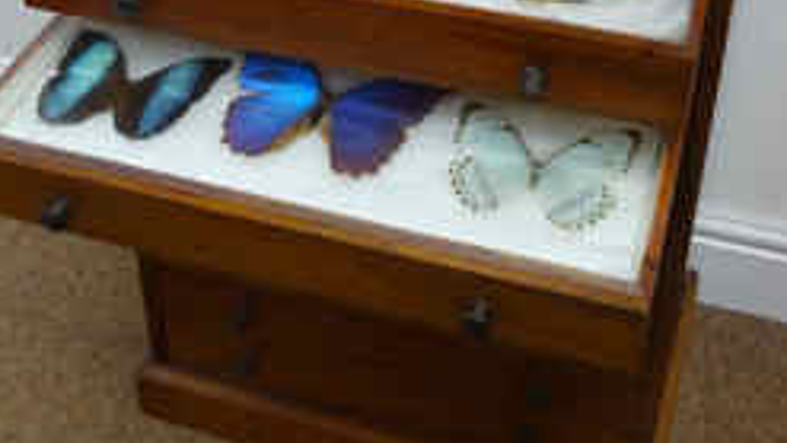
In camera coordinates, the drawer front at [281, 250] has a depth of 35.1 inches.
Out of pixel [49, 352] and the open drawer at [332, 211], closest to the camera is the open drawer at [332, 211].
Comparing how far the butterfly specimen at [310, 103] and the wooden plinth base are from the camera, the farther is the wooden plinth base.
